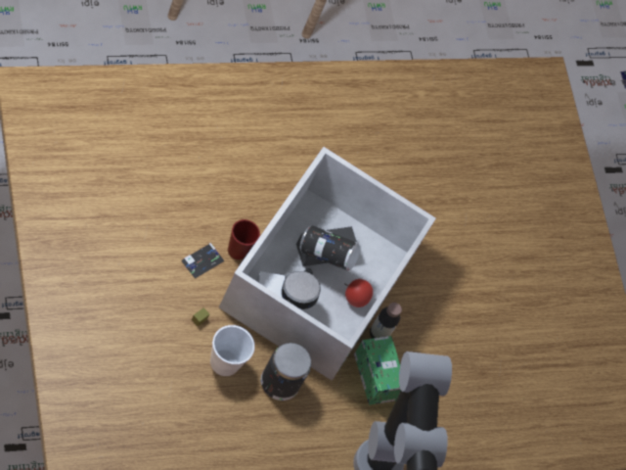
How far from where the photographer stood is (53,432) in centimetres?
455.7

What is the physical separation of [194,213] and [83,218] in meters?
0.26

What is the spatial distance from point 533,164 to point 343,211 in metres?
0.51

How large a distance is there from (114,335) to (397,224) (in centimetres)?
70.5

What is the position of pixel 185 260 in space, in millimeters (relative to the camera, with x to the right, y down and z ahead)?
(-286, 58, 4828)

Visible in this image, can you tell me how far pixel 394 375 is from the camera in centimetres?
473.5

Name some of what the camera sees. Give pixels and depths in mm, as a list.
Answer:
- card [202,260]: 4839 mm
- bottle [385,321]: 4772 mm

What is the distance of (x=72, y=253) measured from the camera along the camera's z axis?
4.77 metres

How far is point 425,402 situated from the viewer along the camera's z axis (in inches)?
171.87

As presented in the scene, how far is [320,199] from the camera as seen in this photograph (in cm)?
498.9

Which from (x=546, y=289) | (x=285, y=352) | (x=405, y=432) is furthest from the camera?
(x=546, y=289)

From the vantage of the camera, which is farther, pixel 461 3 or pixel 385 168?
pixel 461 3

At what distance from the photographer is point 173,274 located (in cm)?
480.5

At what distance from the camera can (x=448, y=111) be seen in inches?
204.74

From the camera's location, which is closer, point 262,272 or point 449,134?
point 262,272

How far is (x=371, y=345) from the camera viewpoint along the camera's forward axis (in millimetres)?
4757

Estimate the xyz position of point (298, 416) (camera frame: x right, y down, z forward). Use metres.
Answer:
(-0.031, 0.397, 4.715)

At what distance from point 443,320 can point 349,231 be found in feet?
0.97
